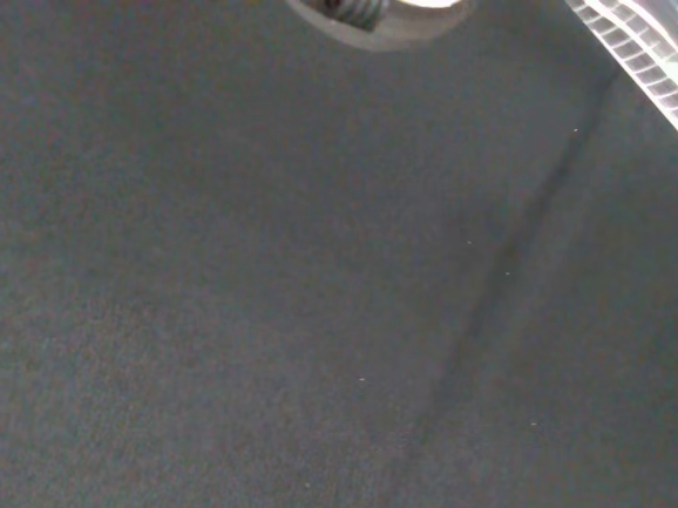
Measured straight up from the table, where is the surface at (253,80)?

About 0.0 cm

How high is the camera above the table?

About 26.7 cm

